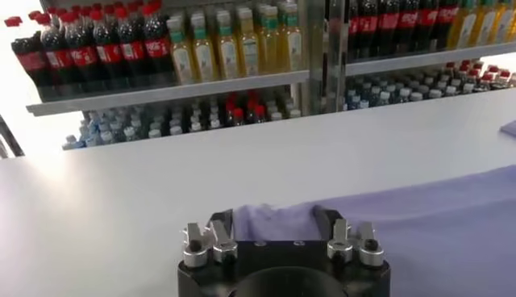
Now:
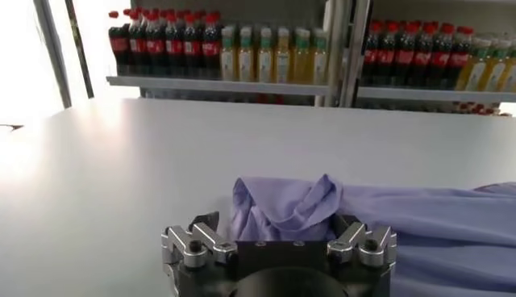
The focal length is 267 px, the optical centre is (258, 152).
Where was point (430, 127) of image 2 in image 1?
[497, 122]
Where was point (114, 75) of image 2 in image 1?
[38, 102]
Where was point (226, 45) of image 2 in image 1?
[177, 40]
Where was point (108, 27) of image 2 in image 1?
[11, 40]
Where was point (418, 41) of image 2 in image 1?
[402, 1]
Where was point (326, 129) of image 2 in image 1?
[362, 159]
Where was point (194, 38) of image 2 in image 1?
[133, 37]
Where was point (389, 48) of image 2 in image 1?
[372, 13]
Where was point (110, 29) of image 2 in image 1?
[14, 42]
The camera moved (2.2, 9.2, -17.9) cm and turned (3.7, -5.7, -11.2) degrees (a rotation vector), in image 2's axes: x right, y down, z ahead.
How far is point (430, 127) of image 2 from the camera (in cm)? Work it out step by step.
Match in image 1: (497, 122)
Lens distortion: small
Without the rotation = (497, 122) rotated by (-3.7, 5.7, 11.2) degrees = (549, 192)
Disparity in x = 549 − 430 = 119 px
Pixels from centre = 549 − 258 = 291 px
Depth = (focal length × move right − pixels from centre × move ahead) ÷ disparity = (267 × 2.2 − 291 × (-17.9)) ÷ 119 = (587.4 − (-5208.9)) ÷ 119 = 5796.3 ÷ 119 = 48.7 cm
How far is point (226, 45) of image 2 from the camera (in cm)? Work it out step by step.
Match in image 1: (177, 40)
Lens distortion: small
Without the rotation = (177, 40) rotated by (-3.7, 5.7, 11.2) degrees = (227, 51)
Disparity in y = 51 − 45 = 6 px, too small to triangulate
Depth ≈ 102.4 cm
